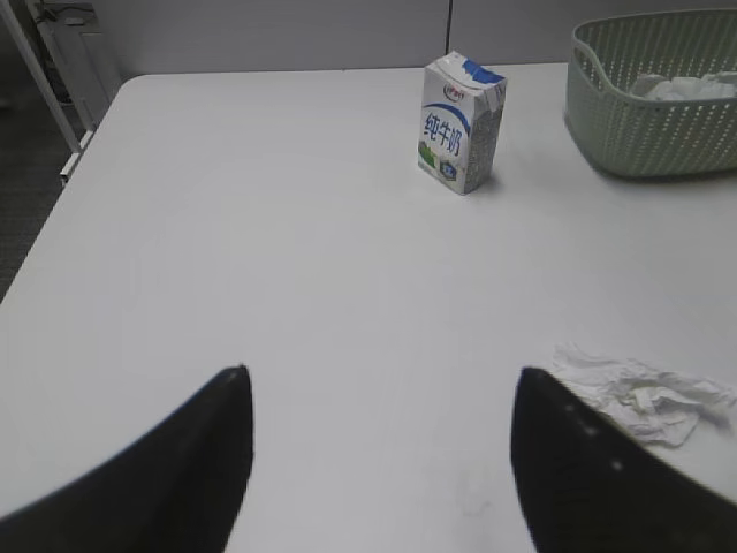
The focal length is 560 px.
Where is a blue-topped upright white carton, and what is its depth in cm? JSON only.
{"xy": [461, 126], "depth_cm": 47.4}
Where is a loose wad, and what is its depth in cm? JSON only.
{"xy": [639, 391], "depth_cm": 36.5}
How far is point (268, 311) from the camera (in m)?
0.43
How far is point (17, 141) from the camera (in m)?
1.76
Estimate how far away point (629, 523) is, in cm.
7.0
